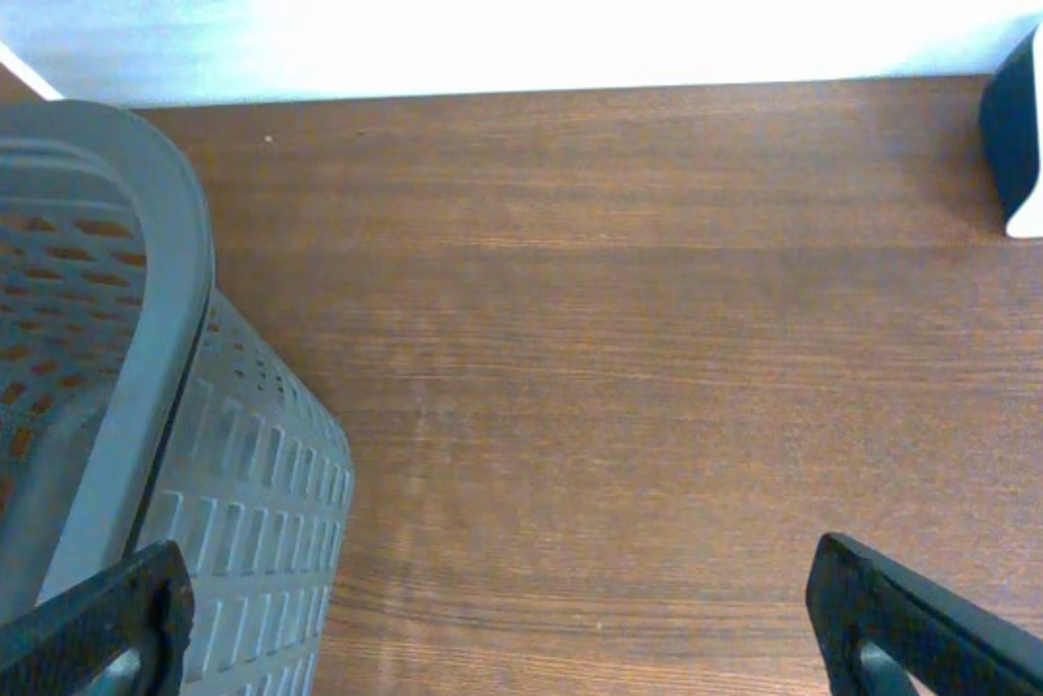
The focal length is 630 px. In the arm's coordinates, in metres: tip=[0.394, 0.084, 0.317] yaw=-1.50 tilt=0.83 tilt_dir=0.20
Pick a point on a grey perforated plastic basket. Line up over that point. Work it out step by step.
Grey perforated plastic basket: pixel (43, 183)
Going straight down, the gripper lands at: (575, 586)
Offset right in the image ≈ -0.181 m
Offset up in the image ≈ 0.134 m
Image right, in the arm's axes = (cos(yaw), sin(yaw)) = (cos(-1.50), sin(-1.50)) = (0.071, -0.997)
Image up, in the arm's axes = (-sin(yaw), cos(yaw)) = (0.997, 0.071)
Move = offset right × image right + offset up × image up = -0.181 × (0.071, -0.997) + 0.134 × (0.997, 0.071) = (0.121, 0.190) m
New position = tip + move = (0.394, 0.084) + (0.121, 0.190) = (0.515, 0.274) m
Length of the move = √(0.121² + 0.190²) = 0.225 m
Lined up to begin with (within 0.02 m)? 0.225 ≥ 0.02, so no
